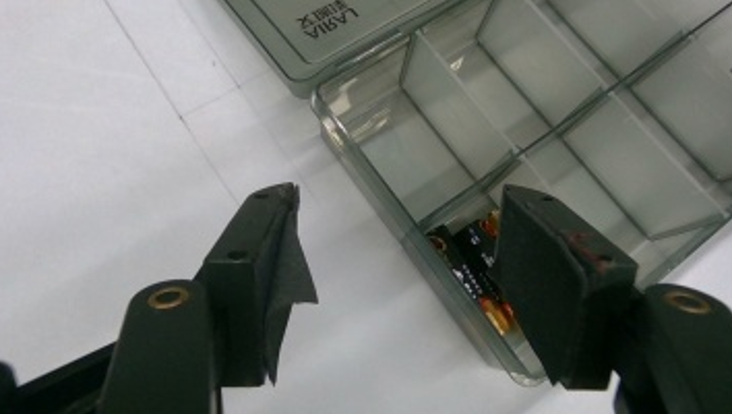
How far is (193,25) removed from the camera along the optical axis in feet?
0.71

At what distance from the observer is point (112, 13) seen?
21.4 centimetres

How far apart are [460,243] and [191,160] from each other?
0.400ft

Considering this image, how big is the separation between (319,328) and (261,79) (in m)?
0.12

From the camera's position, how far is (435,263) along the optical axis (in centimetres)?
15.7

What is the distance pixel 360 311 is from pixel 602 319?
0.12 meters

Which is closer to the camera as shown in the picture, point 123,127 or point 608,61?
point 123,127

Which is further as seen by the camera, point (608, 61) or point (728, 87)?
point (608, 61)

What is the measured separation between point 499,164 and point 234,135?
0.12 metres

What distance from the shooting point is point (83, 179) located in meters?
0.19

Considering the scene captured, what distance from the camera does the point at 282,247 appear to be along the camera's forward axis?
0.296 ft

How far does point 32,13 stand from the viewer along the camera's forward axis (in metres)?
0.21

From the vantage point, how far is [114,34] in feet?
0.69

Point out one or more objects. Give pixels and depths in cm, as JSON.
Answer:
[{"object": "batteries", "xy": [474, 253], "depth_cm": 18.4}]

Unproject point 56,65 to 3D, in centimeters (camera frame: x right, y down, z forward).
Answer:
(-14.5, -6.6, 20.4)

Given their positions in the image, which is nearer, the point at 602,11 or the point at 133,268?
the point at 133,268

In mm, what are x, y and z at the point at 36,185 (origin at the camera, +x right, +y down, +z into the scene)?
(-142, -9, 188)

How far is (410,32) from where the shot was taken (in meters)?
0.18
